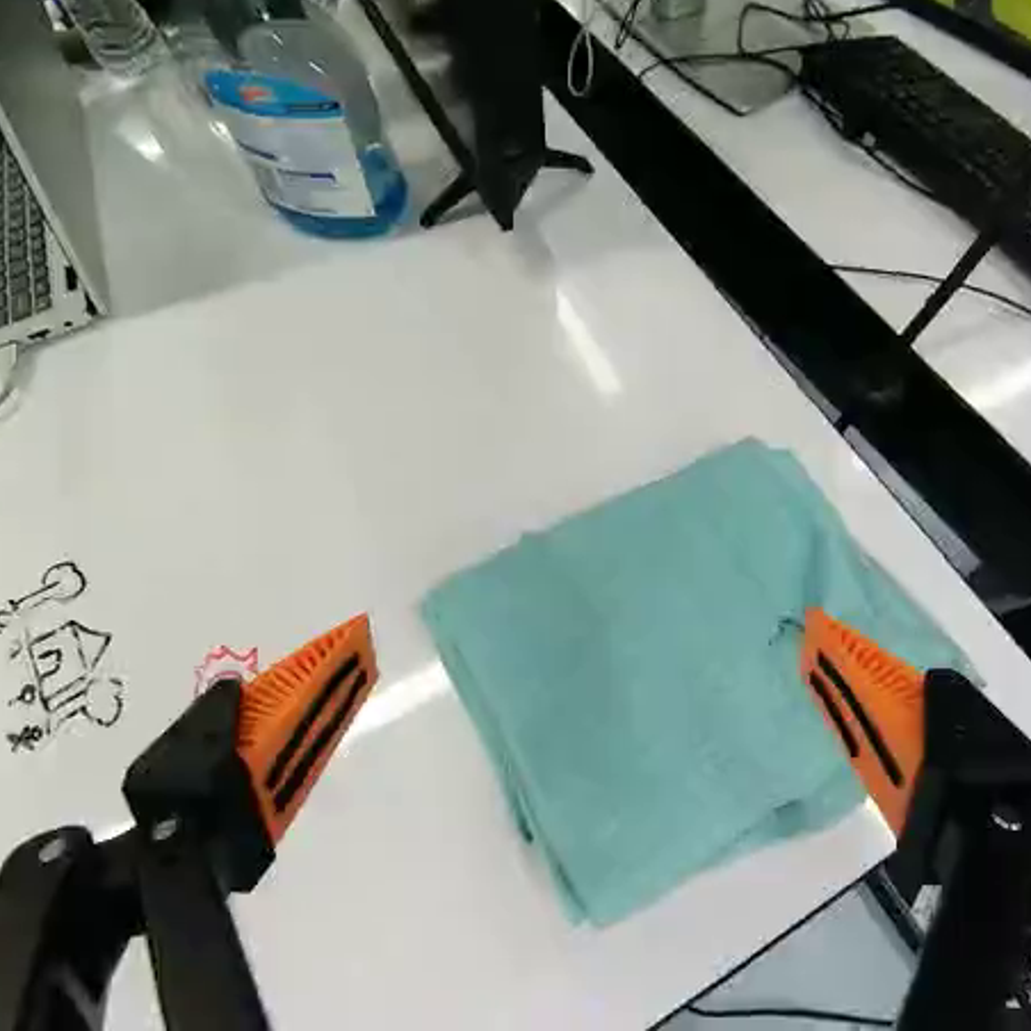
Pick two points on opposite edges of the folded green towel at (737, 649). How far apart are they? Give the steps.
Physical size ≈ 25.0 cm
Opposite edges: (494, 764), (892, 576)
Apparent size = √((892 − 494)² + (764 − 576)²) = 440 px
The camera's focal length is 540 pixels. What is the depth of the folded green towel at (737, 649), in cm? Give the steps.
Depth = focal length × physical size / apparent size = 540 × 25.0 / 440 = 30.7 cm
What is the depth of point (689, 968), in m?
0.25
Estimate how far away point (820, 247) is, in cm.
43.5
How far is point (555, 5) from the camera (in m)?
0.58
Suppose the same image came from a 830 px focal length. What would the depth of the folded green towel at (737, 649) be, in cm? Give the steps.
Depth = focal length × physical size / apparent size = 830 × 25.0 / 440 = 47.2 cm
